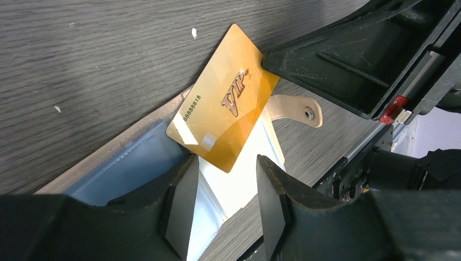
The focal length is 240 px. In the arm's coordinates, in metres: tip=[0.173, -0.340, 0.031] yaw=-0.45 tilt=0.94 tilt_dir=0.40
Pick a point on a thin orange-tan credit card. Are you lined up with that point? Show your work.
Thin orange-tan credit card: at (215, 119)
Spot straight below the gripper: (217, 157)
Offset right in the picture ≈ -0.001 m
Offset up in the picture ≈ 0.025 m
Picture right, in the arm's axes = (cos(yaw), sin(yaw)) = (cos(-0.45), sin(-0.45)) = (0.900, -0.435)
Picture up, in the arm's axes = (-sin(yaw), cos(yaw)) = (0.435, 0.900)
Move = offset right × picture right + offset up × picture up = -0.001 × (0.900, -0.435) + 0.025 × (0.435, 0.900) = (0.010, 0.023) m
Target = tip + move = (0.173, -0.340) + (0.010, 0.023) = (0.183, -0.317) m
Length of the move = √(0.010² + 0.023²) = 0.025 m
Lined up (within 0.02 m)? 0.025 ≥ 0.02, so no
